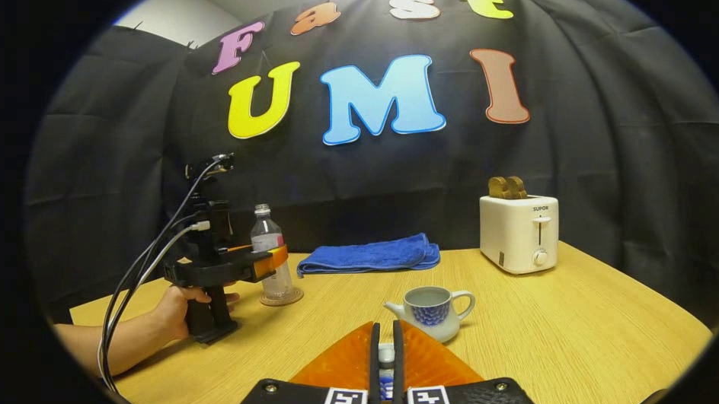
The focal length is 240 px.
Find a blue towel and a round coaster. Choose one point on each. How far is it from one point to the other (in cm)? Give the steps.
Blue towel: at (410, 252), depth ~ 52.8 cm
Round coaster: at (292, 297), depth ~ 38.4 cm
Gap across the image ~ 22.9 cm
Depth gap = 52.8 - 38.4 = 14.4 cm
Distance = sqrt(gap across the image**2 + depth gap**2) = sqrt(22.9**2 + 14.4**2) = 27.1 cm
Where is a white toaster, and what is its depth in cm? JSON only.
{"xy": [519, 221], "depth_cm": 37.8}
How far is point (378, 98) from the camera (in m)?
0.589
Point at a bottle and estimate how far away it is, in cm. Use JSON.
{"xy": [265, 233], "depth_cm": 35.2}
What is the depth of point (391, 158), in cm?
60.5
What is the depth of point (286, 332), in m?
0.282
